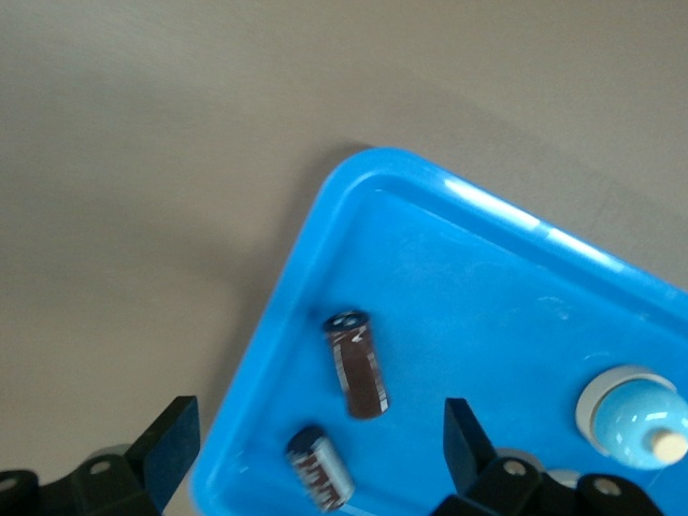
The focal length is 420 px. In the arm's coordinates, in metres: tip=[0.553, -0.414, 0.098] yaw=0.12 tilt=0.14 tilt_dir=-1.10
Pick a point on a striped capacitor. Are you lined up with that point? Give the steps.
Striped capacitor: at (320, 466)
Where the gripper would land: (323, 335)
Gap right in the image ≈ -0.004 m
Gap up in the image ≈ -0.086 m
Image right, in the arm's axes = (cos(yaw), sin(yaw)) = (cos(0.12), sin(0.12)) = (0.993, 0.120)
Image up, in the arm's axes = (-sin(yaw), cos(yaw)) = (-0.120, 0.993)
Move = gap right * image right + gap up * image up = -0.004 * (0.993, 0.120) + (-0.086) * (-0.120, 0.993) = (0.006, -0.086) m
New position = tip + move = (0.553, -0.414) + (0.006, -0.086) = (0.559, -0.500) m
Distance to move = sqrt(0.006^2 + (-0.086)^2) = 0.086 m
Lined up (within 0.02 m)? 0.086 >= 0.02, so no
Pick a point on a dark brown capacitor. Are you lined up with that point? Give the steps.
Dark brown capacitor: at (358, 363)
Where the gripper would land: (323, 335)
Gap right in the image ≈ 0.020 m
Gap up in the image ≈ -0.016 m
Image right, in the arm's axes = (cos(yaw), sin(yaw)) = (cos(0.12), sin(0.12)) = (0.993, 0.120)
Image up, in the arm's axes = (-sin(yaw), cos(yaw)) = (-0.120, 0.993)
Move = gap right * image right + gap up * image up = 0.020 * (0.993, 0.120) + (-0.016) * (-0.120, 0.993) = (0.022, -0.013) m
New position = tip + move = (0.553, -0.414) + (0.022, -0.013) = (0.575, -0.427) m
Distance to move = sqrt(0.022^2 + (-0.013)^2) = 0.026 m
Lined up (within 0.02 m)? 0.026 >= 0.02, so no
